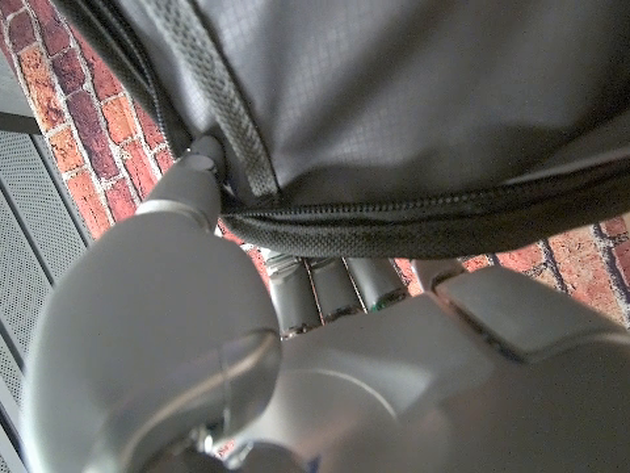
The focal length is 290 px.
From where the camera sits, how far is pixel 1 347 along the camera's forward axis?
2.981ft

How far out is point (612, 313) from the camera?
0.446 m

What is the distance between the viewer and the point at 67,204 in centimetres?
126.7

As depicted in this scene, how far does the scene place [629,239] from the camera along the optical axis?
0.436m

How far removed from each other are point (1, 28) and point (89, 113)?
0.978ft

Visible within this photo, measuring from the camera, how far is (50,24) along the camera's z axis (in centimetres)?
61.4

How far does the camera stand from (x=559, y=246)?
444mm

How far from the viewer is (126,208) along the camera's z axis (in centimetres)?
58.4

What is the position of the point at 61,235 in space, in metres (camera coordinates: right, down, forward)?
(-1.066, -0.002, 1.191)

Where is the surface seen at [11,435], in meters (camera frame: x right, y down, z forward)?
(-0.931, 0.560, 0.853)

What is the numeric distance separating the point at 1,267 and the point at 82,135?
2.559ft

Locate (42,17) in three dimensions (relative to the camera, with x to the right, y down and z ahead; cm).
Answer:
(-58.3, -42.9, 61.7)

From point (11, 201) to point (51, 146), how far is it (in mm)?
773

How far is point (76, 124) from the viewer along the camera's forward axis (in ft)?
1.957

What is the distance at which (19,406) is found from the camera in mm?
892
